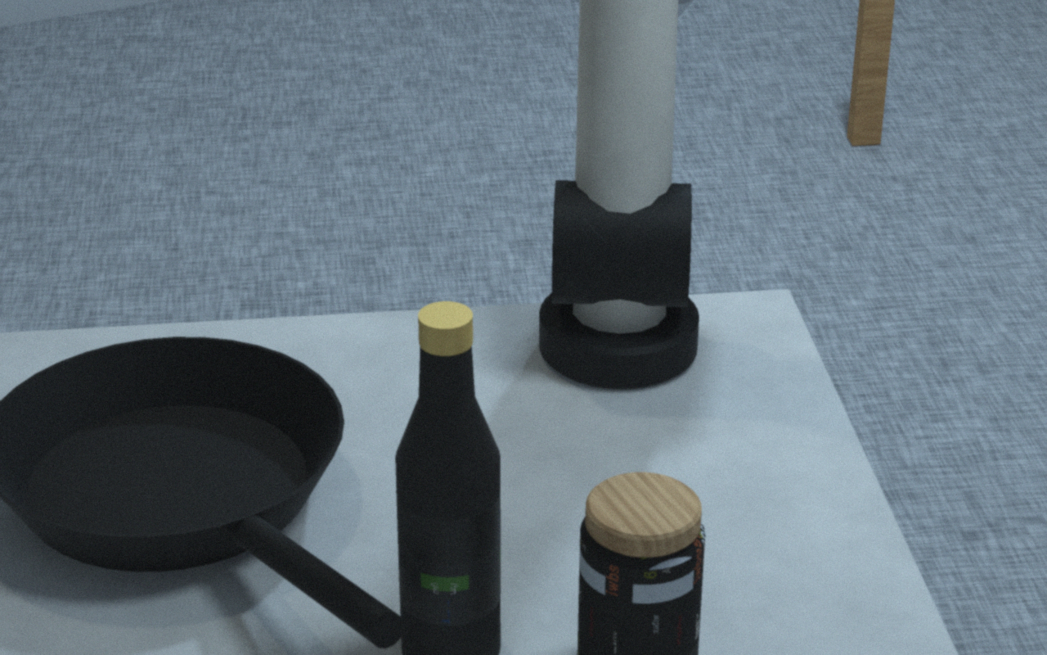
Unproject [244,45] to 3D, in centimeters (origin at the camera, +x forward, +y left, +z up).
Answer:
(405.0, 54.2, 54.7)

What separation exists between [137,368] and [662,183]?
39.4 centimetres

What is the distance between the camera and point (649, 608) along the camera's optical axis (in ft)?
3.842

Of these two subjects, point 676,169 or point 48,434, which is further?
point 676,169

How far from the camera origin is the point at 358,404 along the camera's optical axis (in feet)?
4.888

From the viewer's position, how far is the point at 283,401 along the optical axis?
1.456 metres

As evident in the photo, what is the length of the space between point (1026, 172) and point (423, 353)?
2624mm

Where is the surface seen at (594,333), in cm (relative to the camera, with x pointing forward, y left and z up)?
(150.9, -5.1, -0.4)

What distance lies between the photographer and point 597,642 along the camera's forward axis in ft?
3.924

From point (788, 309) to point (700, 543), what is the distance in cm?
46.5

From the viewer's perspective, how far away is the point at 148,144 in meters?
3.665

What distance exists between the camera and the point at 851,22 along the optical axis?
4.164 metres

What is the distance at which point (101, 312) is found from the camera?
3.159 meters

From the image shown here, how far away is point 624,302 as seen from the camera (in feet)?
4.909

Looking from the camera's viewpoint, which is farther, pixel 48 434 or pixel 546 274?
pixel 546 274

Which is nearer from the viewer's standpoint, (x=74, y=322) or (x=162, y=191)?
(x=74, y=322)

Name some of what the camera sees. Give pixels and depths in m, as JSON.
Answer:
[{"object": "bottle", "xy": [448, 499], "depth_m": 1.166}]

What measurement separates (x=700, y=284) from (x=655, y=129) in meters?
1.789
